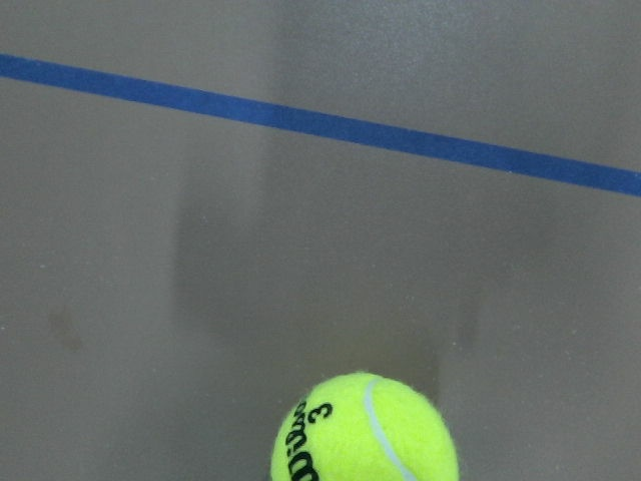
If I'm looking through this camera, how far away is the surface at 408,94, in cm? Roughly is fine.
=> 19 centimetres
Distance from the surface at 104,227 to the surface at 408,94, in cm? Roughly is fine.
=> 14 centimetres
How far away from the viewer does the surface at 72,461 sit, in cm? Roughly is fine.
=> 21 centimetres
